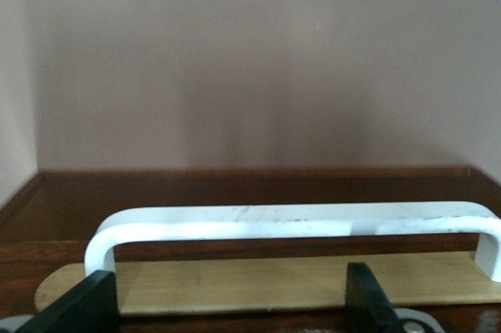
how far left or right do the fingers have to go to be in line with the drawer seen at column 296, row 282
right 1 in
